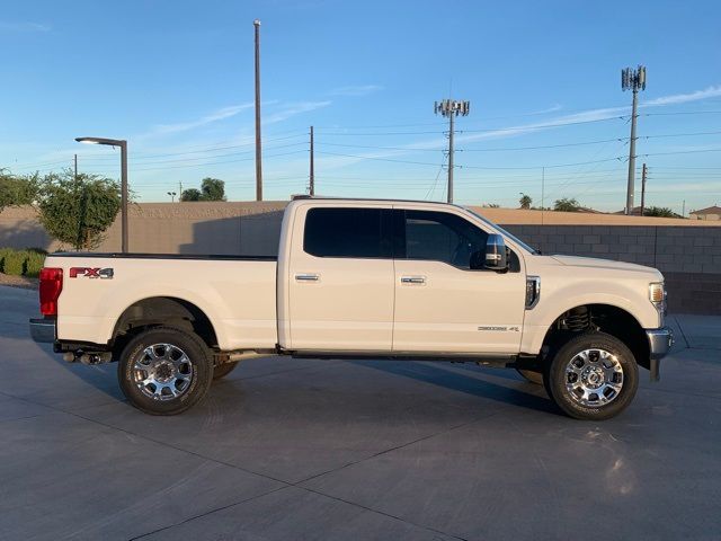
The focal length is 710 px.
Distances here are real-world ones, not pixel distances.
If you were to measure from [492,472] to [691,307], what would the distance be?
11.6 metres

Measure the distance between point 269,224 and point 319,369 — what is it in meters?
15.1

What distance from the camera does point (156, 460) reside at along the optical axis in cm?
579

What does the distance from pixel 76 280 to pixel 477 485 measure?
14.4 ft

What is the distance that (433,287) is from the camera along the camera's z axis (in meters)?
6.95

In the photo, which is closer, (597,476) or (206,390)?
(597,476)

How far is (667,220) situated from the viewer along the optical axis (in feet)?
145

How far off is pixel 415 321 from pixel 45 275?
3.71 meters

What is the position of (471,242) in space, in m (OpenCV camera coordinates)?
(1.11, -0.28, 7.16)

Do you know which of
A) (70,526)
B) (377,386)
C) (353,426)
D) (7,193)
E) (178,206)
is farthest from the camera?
(7,193)

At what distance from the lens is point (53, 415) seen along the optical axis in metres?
7.16

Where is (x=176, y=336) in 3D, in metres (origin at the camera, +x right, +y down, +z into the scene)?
(-1.84, 0.66, 7.12)

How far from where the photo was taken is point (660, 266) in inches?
616

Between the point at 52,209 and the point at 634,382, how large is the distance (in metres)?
21.0

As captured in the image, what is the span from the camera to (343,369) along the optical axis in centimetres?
978

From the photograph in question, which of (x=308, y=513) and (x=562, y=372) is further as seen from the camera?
(x=562, y=372)

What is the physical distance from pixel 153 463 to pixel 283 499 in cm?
133

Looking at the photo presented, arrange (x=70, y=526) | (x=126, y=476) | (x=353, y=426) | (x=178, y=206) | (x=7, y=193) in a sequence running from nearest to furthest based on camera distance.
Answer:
(x=70, y=526)
(x=126, y=476)
(x=353, y=426)
(x=178, y=206)
(x=7, y=193)

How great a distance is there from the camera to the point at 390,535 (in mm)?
4391

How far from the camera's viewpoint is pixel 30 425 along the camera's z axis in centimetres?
677

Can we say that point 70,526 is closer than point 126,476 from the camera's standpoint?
Yes

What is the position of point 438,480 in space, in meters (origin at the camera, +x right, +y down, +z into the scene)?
(0.59, 1.58, 5.36)

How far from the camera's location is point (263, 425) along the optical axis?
22.5ft
